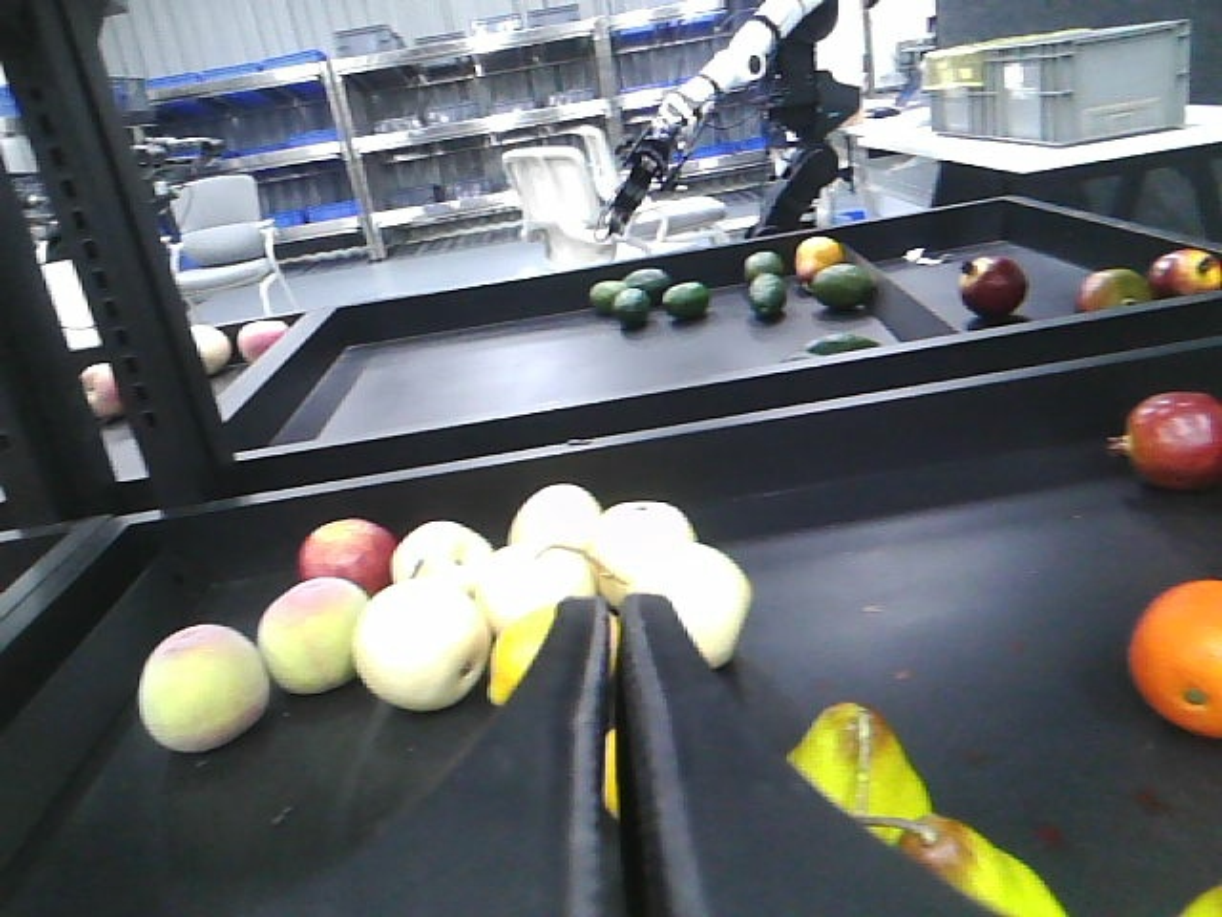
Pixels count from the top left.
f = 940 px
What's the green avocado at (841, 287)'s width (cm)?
Approximately 7.3 cm
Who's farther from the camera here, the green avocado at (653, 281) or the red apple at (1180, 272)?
The green avocado
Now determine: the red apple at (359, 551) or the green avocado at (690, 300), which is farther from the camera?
The green avocado
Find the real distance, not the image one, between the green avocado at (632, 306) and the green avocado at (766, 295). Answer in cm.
Approximately 20.5 cm
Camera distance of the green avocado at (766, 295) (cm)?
Approximately 137.5 cm
